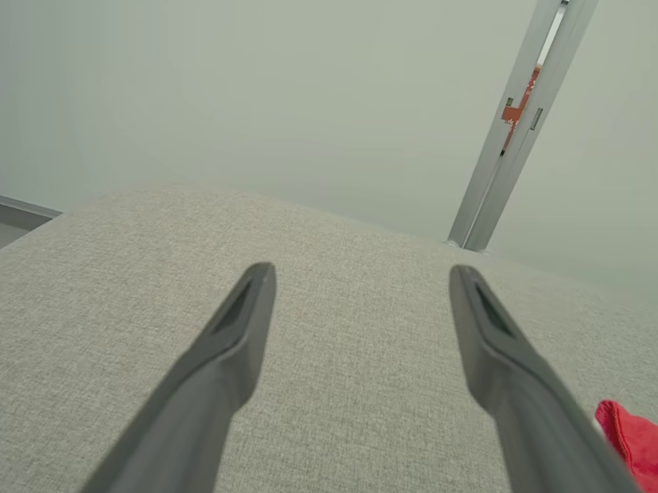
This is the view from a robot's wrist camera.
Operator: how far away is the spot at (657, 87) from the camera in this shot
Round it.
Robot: 63 cm
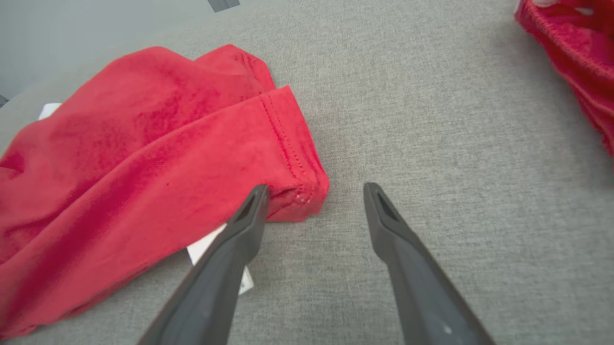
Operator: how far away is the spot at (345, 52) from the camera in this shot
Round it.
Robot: 18 cm
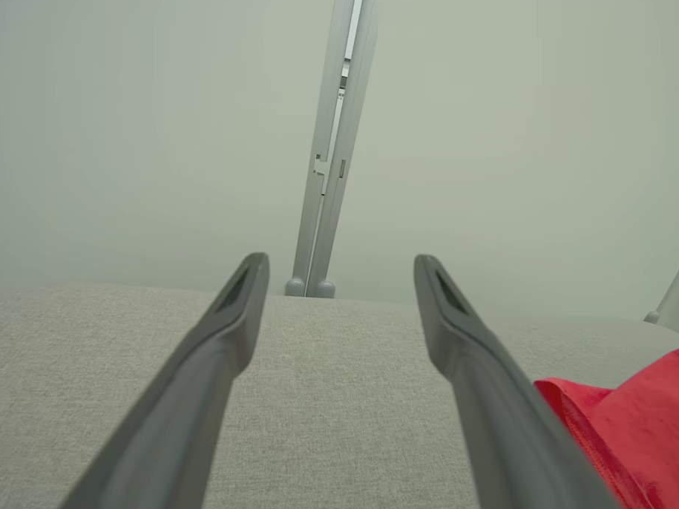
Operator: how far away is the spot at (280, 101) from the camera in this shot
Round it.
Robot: 63 cm
